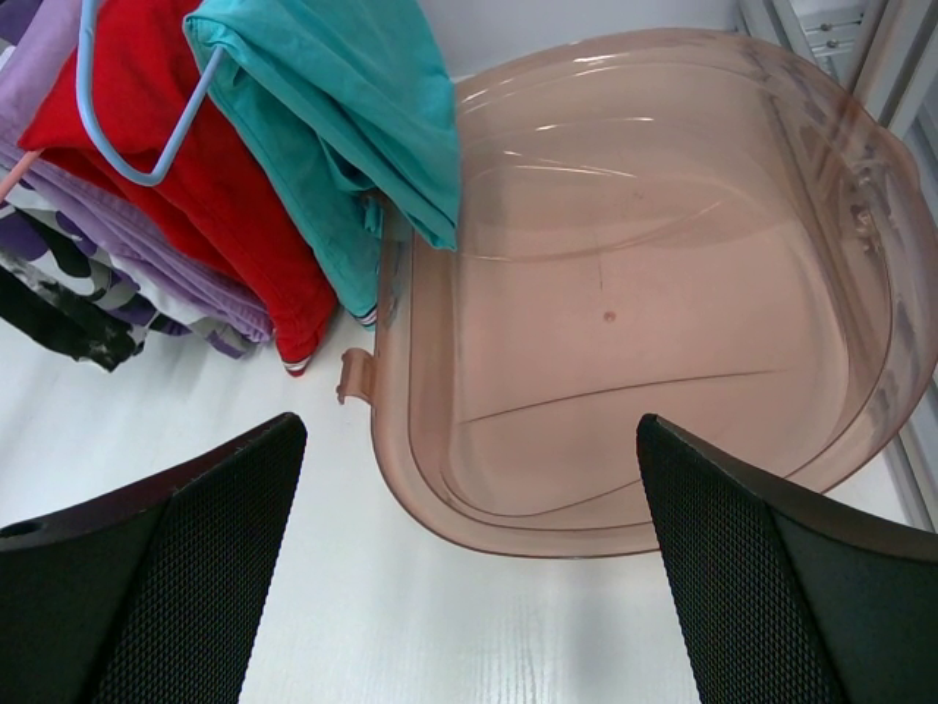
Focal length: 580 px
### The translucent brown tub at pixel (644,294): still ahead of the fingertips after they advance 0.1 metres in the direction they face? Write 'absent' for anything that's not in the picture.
Yes.

